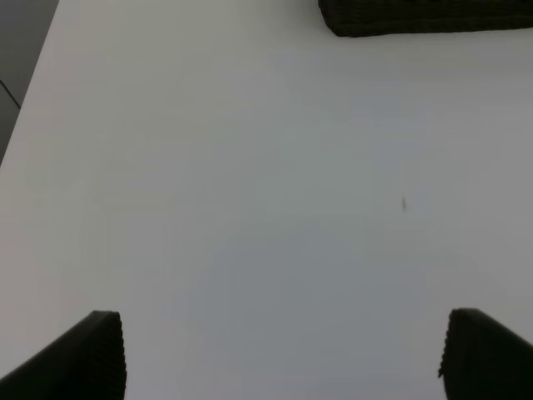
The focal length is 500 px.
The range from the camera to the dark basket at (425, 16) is 0.456 metres.
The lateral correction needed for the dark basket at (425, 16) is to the right.
